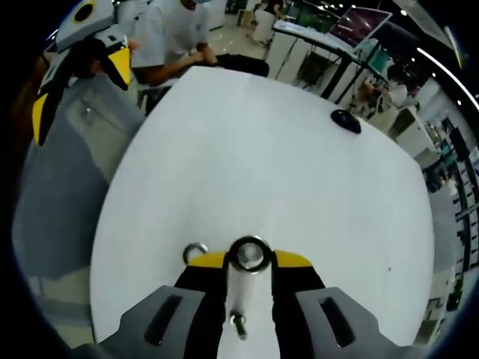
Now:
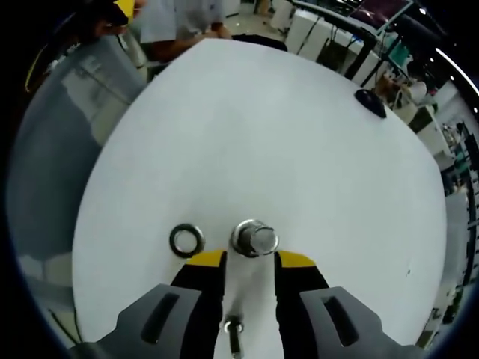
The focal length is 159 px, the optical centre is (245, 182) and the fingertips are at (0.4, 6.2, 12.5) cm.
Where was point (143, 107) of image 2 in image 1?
[145, 140]
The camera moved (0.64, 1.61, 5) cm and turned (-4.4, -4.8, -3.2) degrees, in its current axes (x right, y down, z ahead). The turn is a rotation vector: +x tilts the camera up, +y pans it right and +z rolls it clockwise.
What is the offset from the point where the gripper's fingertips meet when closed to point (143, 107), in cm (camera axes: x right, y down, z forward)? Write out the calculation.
Same point in image 1: (145, 140)
Lens distortion: too large to triangulate
Depth ≈ 19.1 cm
Right of the camera ≈ -16.0 cm
Down from the camera ≈ -11.8 cm
From the fingertips = (right, down, depth) − fingertips = (-16.0, -11.8, 19.1) − (0.4, 6.2, 12.5) = (-16.4, -18.0, 6.6) cm
If I closed now, would that point be between the fingertips? no
